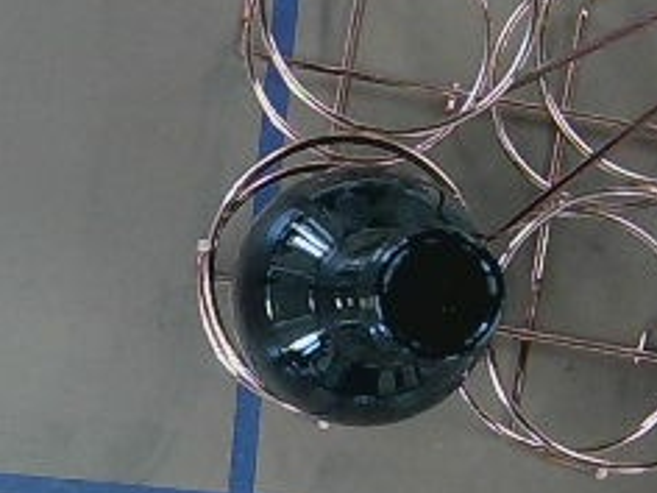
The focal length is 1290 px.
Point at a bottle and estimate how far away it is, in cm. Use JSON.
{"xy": [371, 282], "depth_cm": 25.3}
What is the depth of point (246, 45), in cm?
49.2
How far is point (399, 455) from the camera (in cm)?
50.2
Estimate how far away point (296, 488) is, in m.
0.502
